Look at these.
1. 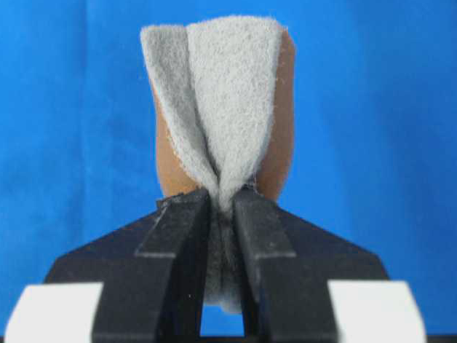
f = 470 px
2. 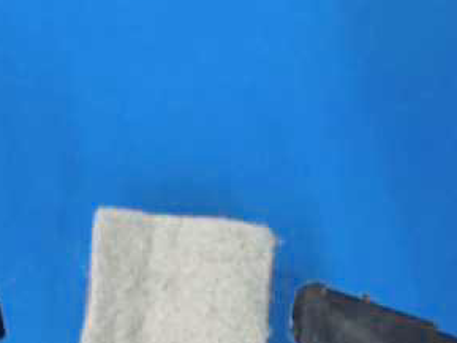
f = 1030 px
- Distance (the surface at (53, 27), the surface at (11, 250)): 9 cm.
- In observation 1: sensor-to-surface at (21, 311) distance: 7 cm.
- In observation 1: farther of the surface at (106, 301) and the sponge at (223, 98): The sponge at (223, 98).
